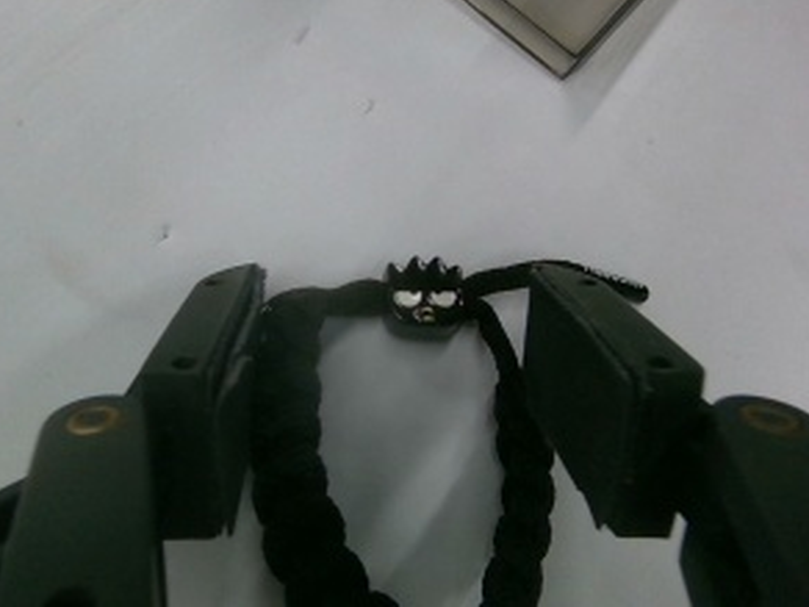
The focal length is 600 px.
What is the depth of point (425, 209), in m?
0.124
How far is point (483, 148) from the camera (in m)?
0.130
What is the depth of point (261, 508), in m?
0.084
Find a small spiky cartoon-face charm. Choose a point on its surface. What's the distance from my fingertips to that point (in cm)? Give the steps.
Where the fingertips would meet: pixel (392, 309), depth ≈ 11.2 cm
Small spiky cartoon-face charm: pixel (425, 284), depth ≈ 11.0 cm
Forward = object depth - fingertip depth = 11.0 - 11.2 = -0.2 cm
Right of the fingertips ≈ 0.6 cm
Down from the fingertips ≈ -0.5 cm
Distance = sqrt(forward^2 + right^2 + down^2) = sqrt((-0.2)^2 + 0.6^2 + (-0.5)^2) = 0.8 cm
